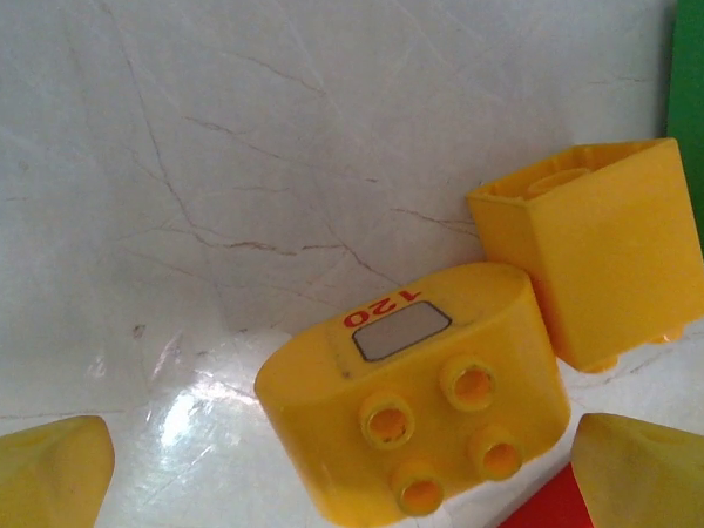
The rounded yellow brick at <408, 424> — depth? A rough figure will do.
Close to 0.08 m.
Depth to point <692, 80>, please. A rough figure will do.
The depth is 0.11 m.
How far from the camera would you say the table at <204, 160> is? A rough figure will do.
About 0.11 m.
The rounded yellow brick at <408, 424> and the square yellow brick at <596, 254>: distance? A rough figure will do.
About 0.05 m.
